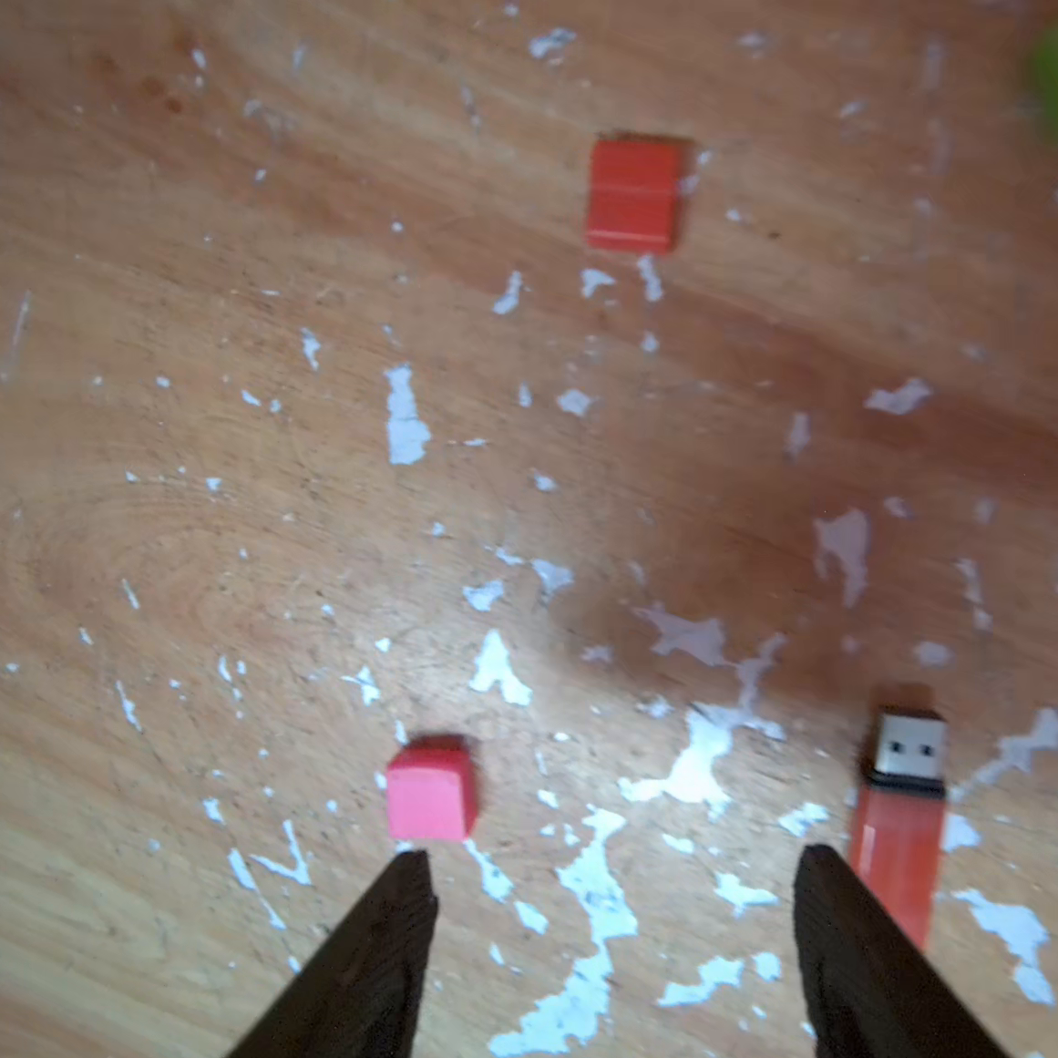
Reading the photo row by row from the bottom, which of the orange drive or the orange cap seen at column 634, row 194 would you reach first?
the orange drive
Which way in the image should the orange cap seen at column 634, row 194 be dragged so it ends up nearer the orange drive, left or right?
right
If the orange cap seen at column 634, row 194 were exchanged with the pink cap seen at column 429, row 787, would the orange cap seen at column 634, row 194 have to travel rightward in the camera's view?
no
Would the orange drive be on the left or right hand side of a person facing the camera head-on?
left
